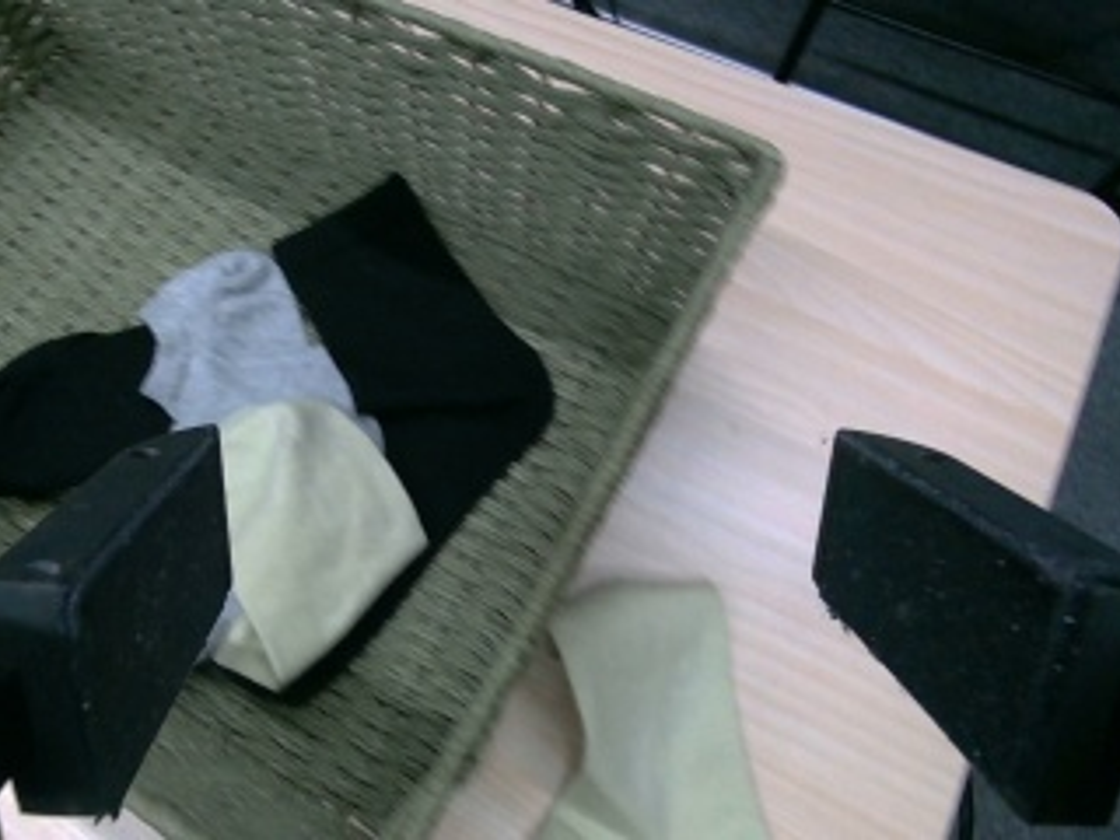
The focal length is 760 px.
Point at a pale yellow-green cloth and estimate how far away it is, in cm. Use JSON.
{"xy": [323, 519], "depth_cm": 28.8}
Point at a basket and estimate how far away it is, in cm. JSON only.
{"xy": [64, 145], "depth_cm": 39.9}
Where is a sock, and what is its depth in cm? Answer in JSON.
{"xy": [239, 358], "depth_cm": 33.5}
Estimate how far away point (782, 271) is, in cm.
35.6
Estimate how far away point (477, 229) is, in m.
0.364
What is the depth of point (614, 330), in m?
0.344
